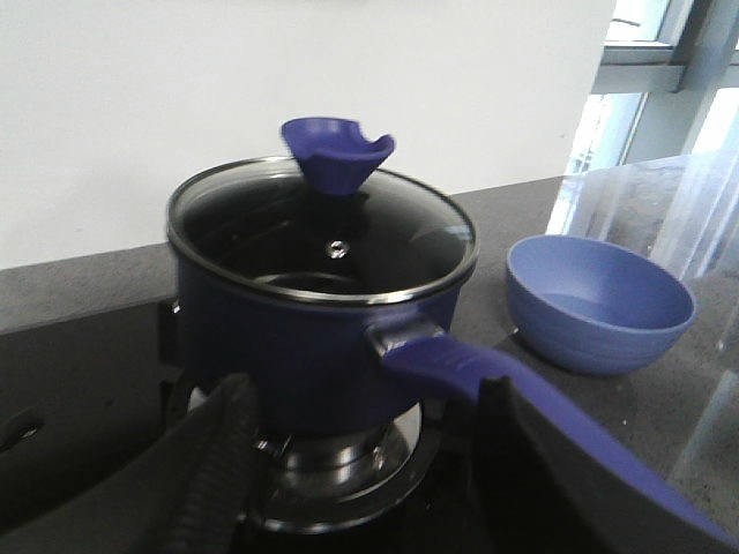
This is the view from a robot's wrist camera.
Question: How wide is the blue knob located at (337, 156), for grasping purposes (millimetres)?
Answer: Probably around 47 mm.

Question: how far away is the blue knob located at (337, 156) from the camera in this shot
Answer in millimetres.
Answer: Depth: 274 mm.

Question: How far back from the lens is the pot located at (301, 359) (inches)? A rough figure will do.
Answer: Close to 10 in.

